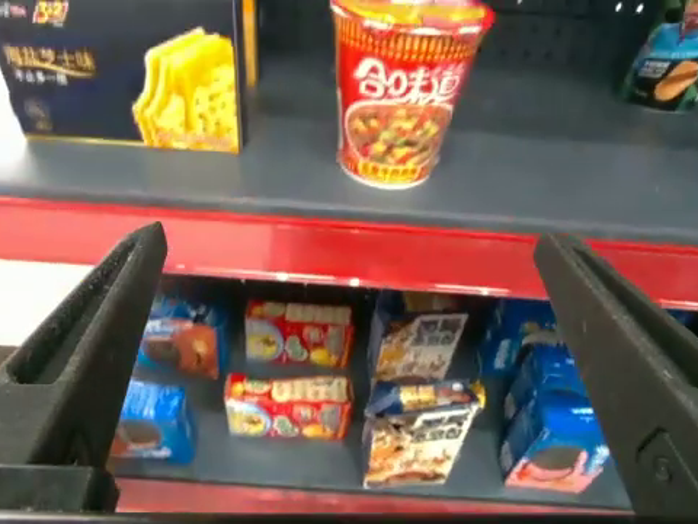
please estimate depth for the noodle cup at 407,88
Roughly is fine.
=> 0.27 metres.
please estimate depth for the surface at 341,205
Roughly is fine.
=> 0.30 metres.
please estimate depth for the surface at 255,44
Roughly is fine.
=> 0.41 metres.
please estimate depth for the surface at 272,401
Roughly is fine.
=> 0.56 metres.
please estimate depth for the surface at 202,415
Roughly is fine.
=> 0.61 metres.
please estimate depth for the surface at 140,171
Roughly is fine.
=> 0.31 metres.
